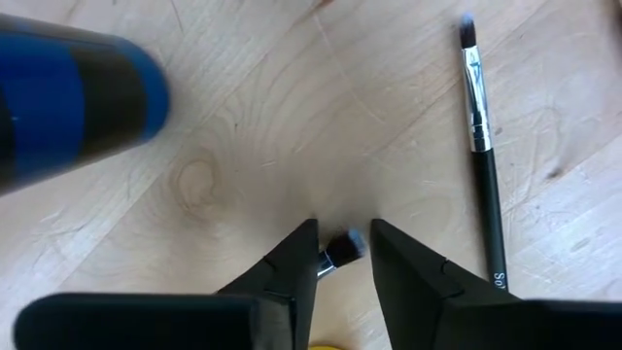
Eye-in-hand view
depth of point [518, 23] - 8.3 cm
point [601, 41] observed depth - 8.3 cm
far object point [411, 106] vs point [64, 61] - Point [411, 106]
